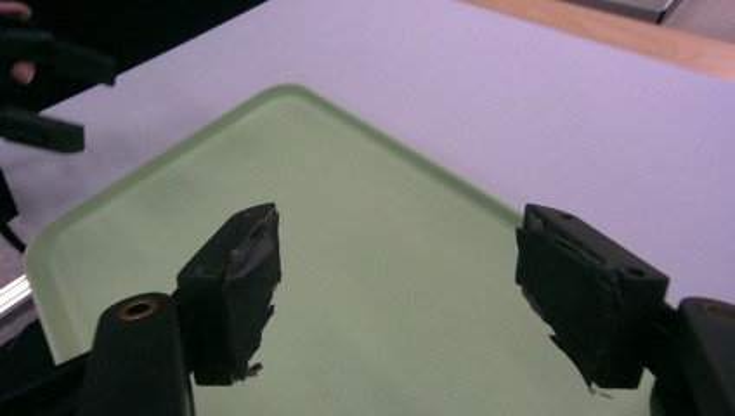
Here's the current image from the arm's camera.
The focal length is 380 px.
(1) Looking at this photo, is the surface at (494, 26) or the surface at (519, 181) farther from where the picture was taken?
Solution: surface at (494, 26)
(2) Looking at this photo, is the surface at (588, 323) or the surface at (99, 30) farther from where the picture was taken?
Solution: surface at (99, 30)
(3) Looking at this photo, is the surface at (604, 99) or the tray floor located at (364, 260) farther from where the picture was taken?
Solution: surface at (604, 99)
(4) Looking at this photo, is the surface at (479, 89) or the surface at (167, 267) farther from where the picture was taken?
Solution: surface at (479, 89)
